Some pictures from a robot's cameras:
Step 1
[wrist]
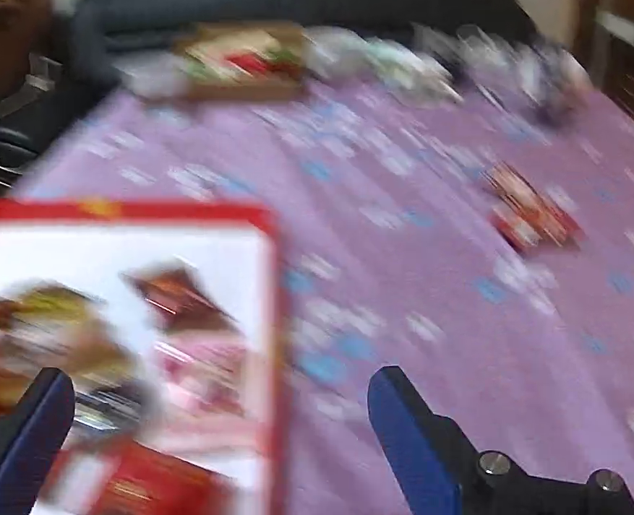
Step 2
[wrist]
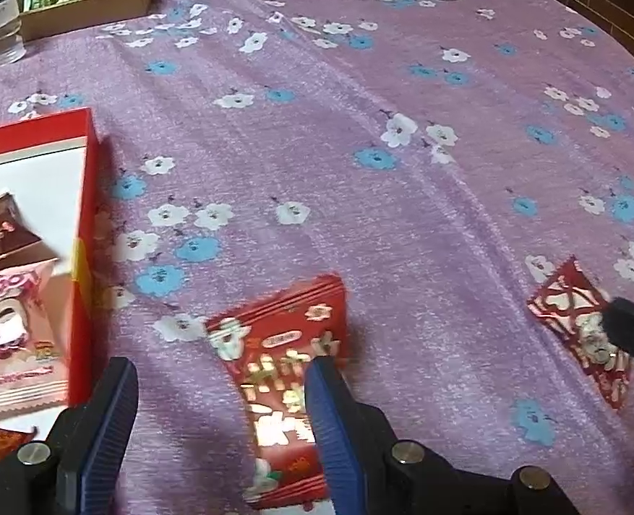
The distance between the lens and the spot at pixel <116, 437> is 8.7 cm.
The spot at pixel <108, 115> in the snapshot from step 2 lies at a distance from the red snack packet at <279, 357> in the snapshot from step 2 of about 23.5 cm.
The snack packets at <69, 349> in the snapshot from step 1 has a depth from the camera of 18.4 cm.
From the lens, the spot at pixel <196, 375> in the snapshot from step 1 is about 20.9 cm away.
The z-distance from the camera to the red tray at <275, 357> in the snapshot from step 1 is 24.8 cm.
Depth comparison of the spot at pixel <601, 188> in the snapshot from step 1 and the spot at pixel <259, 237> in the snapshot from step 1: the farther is the spot at pixel <601, 188> in the snapshot from step 1.
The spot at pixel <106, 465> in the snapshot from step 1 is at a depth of 17.1 cm.
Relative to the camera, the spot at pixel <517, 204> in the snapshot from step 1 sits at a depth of 38.1 cm.
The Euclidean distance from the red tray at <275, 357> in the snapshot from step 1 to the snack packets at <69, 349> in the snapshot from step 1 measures 11.3 cm.
